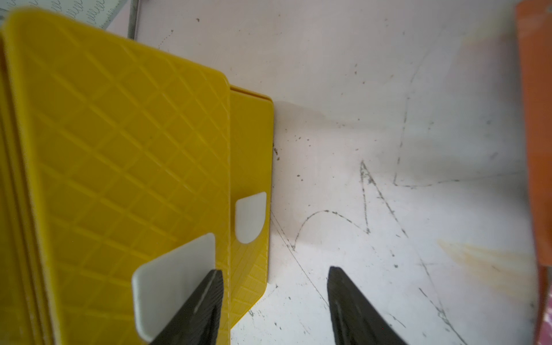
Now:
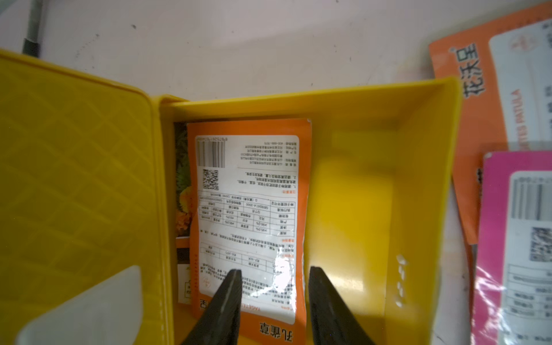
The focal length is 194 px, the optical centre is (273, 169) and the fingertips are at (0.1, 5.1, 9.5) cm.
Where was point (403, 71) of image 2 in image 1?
[473, 44]
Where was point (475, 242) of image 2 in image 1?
[549, 264]
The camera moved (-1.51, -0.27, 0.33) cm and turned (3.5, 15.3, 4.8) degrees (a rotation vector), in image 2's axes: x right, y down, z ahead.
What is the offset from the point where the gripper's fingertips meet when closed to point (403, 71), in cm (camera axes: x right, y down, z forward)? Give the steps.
Same point in image 1: (473, 44)
Lens distortion: small
Corrected for the turn = (473, 44) rotated by (-3.5, -15.3, -4.8) degrees = (376, 70)
Parallax in x = 376 − 403 = -27 px
Pixels from centre = 376 − 273 = 103 px
Depth = (focal length × move right − pixels from centre × move ahead) / parallax = (194 × (-1.51) − 103 × 0.33) / (-27) = (-292.94 − 33.99) / (-27) = -326.93 / (-27) = 12.1 cm
Right of the camera ≈ 8.2 cm
Down from the camera ≈ -5.7 cm
Offset = (right, down, depth) − fingertips = (8.2, -5.7, 12.1) − (0.1, 5.1, 9.5) = (8.1, -10.8, 2.6) cm
Is that point where the fingertips would close? no
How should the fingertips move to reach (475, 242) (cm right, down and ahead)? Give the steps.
Same point in image 1: (549, 264)
Lens distortion: small
Corrected for the turn = (549, 264) rotated by (-3.5, -15.3, -4.8) degrees = (443, 236)
Parallax in x = 443 − 475 = -32 px
Pixels from centre = 443 − 273 = 170 px
Depth = (focal length × move right − pixels from centre × move ahead) / parallax = (194 × (-1.51) − 170 × 0.33) / (-32) = (-292.94 − 56.1) / (-32) = -349.04 / (-32) = 10.9 cm
Right of the camera ≈ 11.4 cm
Down from the camera ≈ 3.9 cm
Offset = (right, down, depth) − fingertips = (11.4, 3.9, 10.9) − (0.1, 5.1, 9.5) = (11.3, -1.2, 1.4) cm
Is that point where the fingertips would close? no
